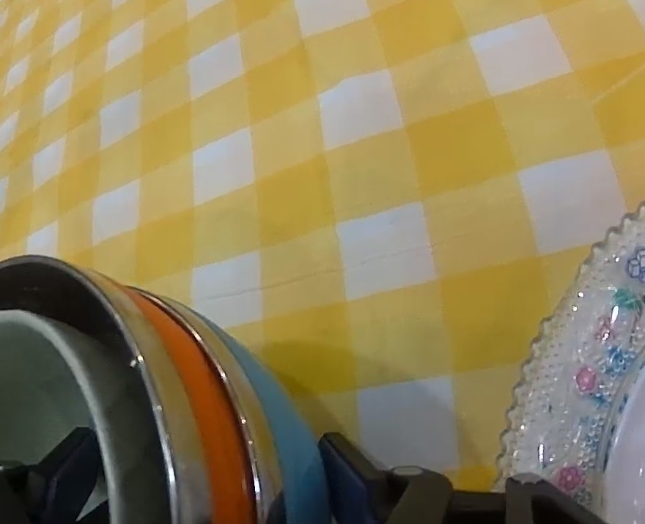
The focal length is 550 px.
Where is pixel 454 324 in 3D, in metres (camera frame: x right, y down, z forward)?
(0.037, 0.017, 0.150)

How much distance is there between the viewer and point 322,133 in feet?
0.62

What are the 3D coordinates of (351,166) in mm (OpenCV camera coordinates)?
(10, -31, 180)

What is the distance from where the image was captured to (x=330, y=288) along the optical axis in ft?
0.56

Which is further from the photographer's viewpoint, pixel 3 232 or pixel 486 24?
pixel 3 232

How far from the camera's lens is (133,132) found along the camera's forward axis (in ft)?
0.80

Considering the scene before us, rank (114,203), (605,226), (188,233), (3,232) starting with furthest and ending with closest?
(3,232) → (114,203) → (188,233) → (605,226)

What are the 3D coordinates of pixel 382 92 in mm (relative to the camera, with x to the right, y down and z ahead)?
(22, -58, 182)

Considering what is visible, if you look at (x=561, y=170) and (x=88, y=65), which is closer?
(x=561, y=170)

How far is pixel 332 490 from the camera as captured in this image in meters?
0.11

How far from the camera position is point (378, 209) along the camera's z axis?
0.17 meters

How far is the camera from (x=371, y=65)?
187 mm

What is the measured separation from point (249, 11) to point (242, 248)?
0.372 feet

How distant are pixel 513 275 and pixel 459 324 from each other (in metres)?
0.02

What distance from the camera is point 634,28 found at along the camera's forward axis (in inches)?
5.66

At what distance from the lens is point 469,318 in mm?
149

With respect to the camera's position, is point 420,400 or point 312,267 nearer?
point 420,400

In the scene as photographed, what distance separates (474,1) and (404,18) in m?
0.03

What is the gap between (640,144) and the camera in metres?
0.14

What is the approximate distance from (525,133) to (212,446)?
124 mm

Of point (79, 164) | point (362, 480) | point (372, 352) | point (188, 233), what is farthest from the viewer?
point (79, 164)

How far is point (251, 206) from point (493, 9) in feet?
0.37

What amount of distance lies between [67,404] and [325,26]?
0.541ft
